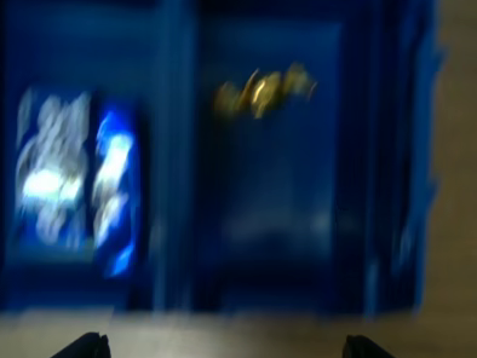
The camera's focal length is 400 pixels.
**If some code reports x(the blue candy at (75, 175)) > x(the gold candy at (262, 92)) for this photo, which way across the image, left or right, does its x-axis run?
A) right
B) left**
B

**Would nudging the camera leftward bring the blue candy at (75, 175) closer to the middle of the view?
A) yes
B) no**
A

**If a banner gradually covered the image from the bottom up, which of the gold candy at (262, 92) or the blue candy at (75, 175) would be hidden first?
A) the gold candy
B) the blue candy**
B

